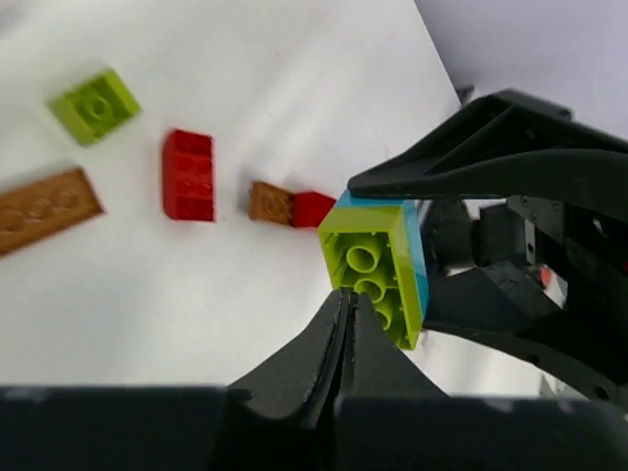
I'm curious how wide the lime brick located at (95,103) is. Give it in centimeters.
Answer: 4.4 centimeters
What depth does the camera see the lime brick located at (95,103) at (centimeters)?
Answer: 30.3 centimeters
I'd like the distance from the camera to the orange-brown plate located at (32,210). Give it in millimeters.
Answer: 277 millimeters
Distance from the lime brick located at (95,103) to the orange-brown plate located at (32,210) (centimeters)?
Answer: 7.4 centimeters
